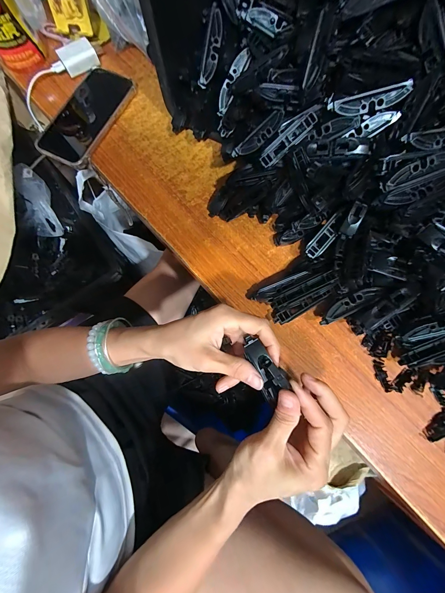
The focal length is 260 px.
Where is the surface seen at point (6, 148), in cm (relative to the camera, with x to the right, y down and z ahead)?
(-46.1, -31.5, 54.4)

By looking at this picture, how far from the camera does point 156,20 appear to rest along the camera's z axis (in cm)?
41.7

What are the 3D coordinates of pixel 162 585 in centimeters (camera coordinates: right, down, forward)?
(-5.6, 26.8, 23.6)

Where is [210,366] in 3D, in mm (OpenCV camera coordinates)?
(-10, 61, 221)

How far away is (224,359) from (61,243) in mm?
700

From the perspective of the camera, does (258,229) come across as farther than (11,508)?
Yes

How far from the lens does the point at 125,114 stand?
0.398 metres

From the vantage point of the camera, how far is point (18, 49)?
388mm

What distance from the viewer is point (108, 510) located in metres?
0.282

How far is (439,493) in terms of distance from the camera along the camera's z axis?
0.268 metres

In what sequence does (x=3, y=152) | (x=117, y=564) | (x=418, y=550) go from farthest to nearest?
1. (x=418, y=550)
2. (x=3, y=152)
3. (x=117, y=564)

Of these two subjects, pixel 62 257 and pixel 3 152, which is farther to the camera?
pixel 62 257

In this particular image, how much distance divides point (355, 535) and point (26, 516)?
91.1 centimetres

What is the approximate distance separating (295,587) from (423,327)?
0.301m

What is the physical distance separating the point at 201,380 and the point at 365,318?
0.530 metres

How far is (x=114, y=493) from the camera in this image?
29.8cm

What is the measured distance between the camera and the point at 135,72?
0.414 m

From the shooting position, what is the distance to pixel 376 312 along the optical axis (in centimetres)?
26.5

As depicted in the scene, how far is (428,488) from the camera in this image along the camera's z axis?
0.885 feet

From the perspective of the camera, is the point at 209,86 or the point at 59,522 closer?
the point at 59,522

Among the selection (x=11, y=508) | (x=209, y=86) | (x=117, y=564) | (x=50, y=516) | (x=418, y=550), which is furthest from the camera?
(x=418, y=550)

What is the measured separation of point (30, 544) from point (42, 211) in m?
0.744

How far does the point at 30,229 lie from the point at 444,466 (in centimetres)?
96.3
